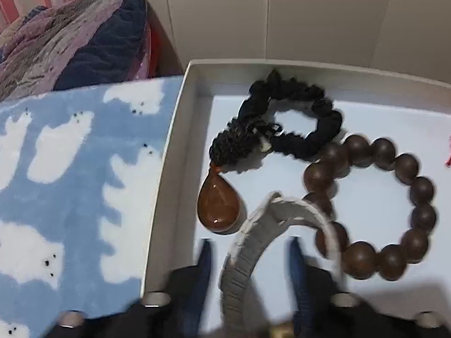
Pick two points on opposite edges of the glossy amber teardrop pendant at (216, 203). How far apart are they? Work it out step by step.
Physical size ≈ 2.6 cm
Endpoints: (198, 218), (235, 190)
Apparent size = √((235 - 198)² + (218 - 190)²) = 46 px
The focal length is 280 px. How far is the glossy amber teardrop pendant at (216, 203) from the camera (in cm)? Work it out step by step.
Depth = focal length × physical size / apparent size = 280 × 2.6 / 46 = 15.8 cm
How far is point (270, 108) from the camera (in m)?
0.204
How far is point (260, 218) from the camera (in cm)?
13.4
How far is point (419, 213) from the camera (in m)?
0.146
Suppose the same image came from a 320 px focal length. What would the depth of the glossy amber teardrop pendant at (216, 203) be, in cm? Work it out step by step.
Depth = focal length × physical size / apparent size = 320 × 2.6 / 46 = 18.1 cm
